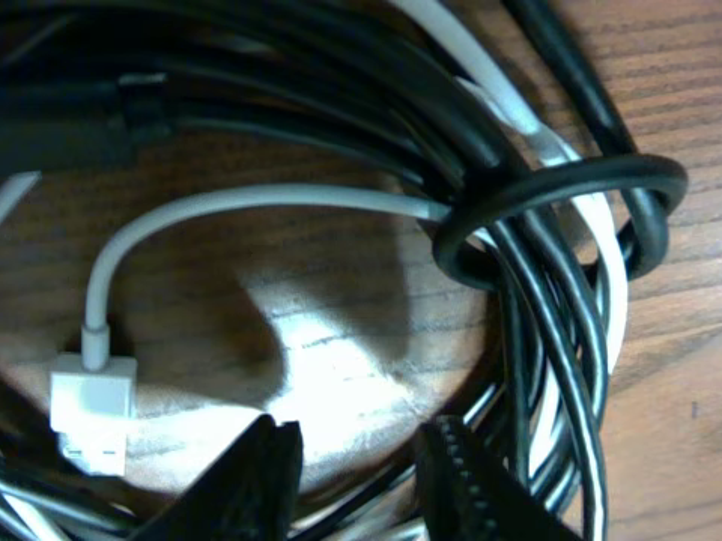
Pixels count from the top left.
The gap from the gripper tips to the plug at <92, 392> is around 1.9 in.
